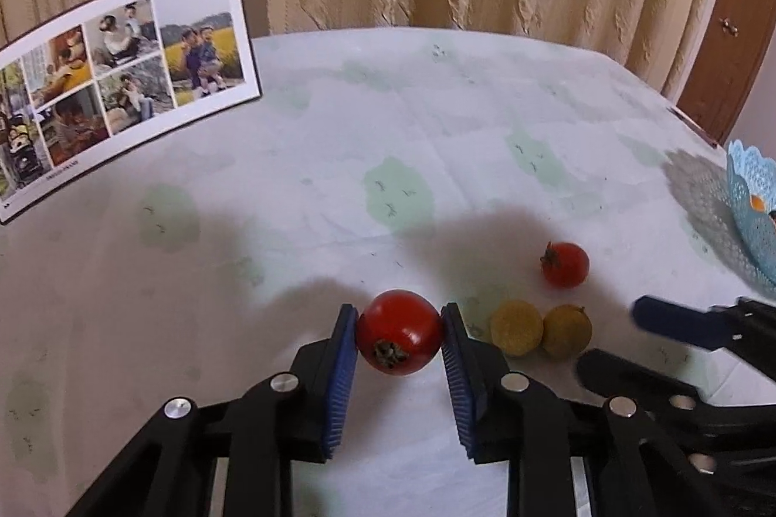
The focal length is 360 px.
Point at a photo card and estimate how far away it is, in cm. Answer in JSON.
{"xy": [110, 82], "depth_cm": 21.3}
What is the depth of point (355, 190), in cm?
23.2
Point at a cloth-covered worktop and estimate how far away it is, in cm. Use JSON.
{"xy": [345, 164], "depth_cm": 25.0}
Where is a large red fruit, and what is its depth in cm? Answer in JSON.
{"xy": [400, 332], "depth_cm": 10.8}
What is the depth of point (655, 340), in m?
0.165
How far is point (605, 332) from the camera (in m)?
0.170
